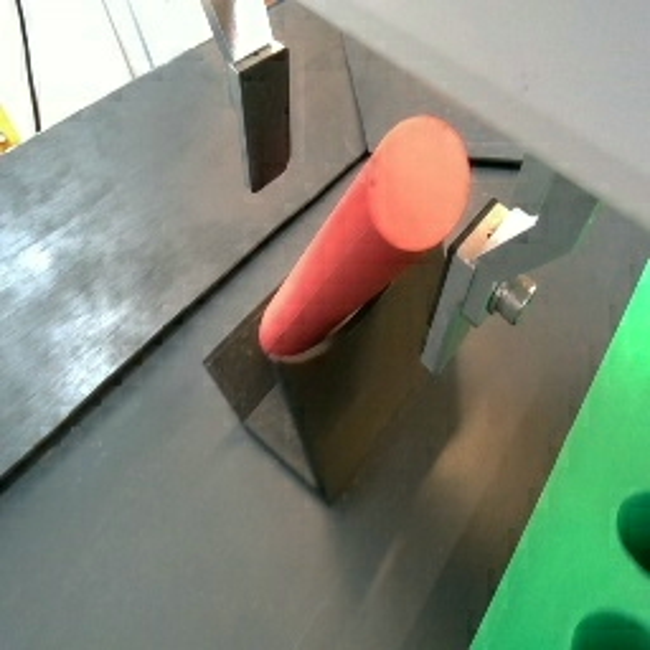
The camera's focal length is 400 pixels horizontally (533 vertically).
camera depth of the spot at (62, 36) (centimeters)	46.2
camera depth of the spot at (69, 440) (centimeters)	31.6
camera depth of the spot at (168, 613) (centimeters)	19.6
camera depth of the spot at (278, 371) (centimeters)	16.8
